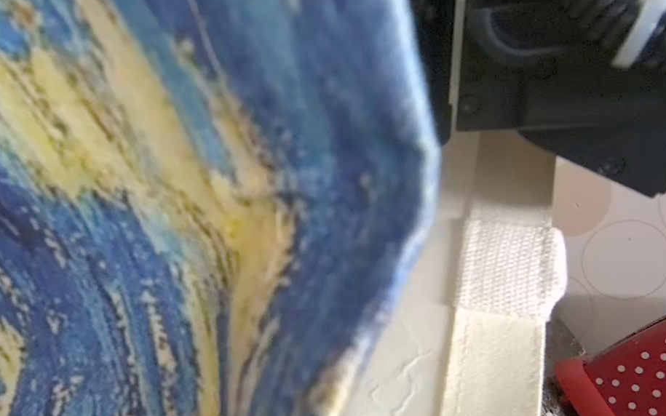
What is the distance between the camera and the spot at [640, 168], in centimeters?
approx. 16.6 centimeters
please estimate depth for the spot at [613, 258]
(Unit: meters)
approx. 0.785 meters
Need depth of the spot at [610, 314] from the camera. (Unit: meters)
approx. 0.774 meters
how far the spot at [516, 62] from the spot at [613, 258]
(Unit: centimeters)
approx. 72.5 centimeters
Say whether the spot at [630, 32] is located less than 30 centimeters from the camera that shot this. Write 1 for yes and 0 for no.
1
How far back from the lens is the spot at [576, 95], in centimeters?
approx. 15.8 centimeters
